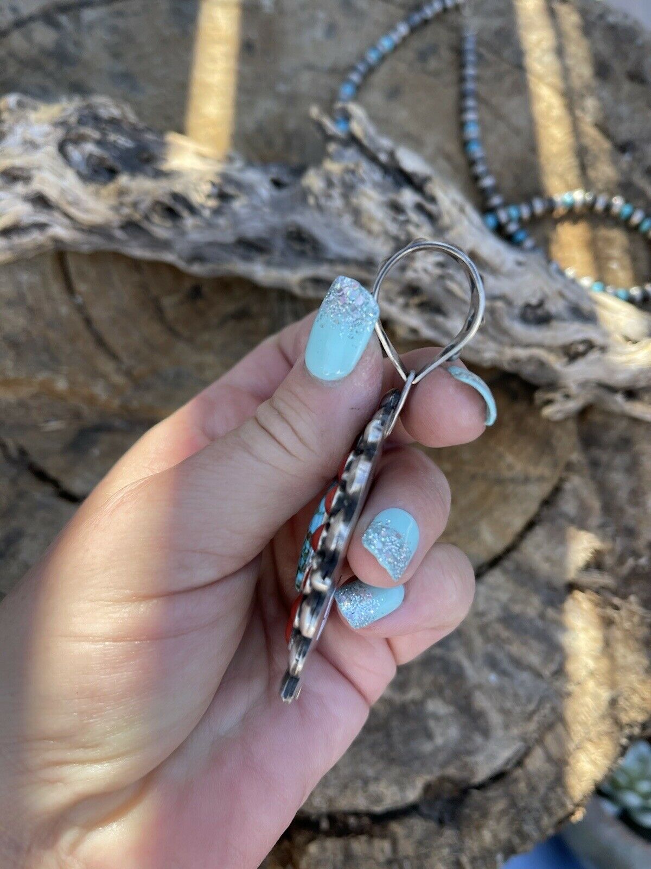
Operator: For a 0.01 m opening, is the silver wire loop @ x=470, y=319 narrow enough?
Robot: nope
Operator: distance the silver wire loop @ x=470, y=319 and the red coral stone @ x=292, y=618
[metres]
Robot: 0.066 m
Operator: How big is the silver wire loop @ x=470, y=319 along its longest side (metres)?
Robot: 0.029 m
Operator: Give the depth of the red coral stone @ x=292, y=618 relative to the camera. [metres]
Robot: 0.171 m
